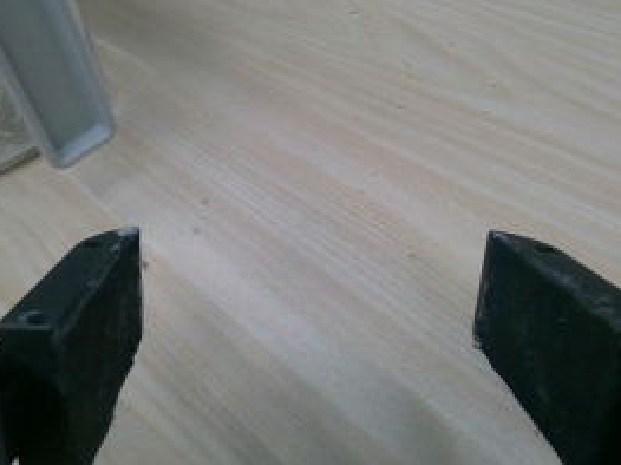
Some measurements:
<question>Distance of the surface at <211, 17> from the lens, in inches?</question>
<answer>approximately 9.0 inches</answer>
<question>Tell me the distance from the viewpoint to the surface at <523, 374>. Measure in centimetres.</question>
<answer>approximately 9.0 centimetres</answer>
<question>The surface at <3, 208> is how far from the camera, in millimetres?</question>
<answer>approximately 158 millimetres</answer>
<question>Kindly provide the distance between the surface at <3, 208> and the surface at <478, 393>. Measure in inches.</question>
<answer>approximately 5.9 inches</answer>
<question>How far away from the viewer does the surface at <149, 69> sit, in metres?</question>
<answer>approximately 0.204 metres</answer>
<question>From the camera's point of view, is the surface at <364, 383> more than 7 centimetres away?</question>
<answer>yes</answer>
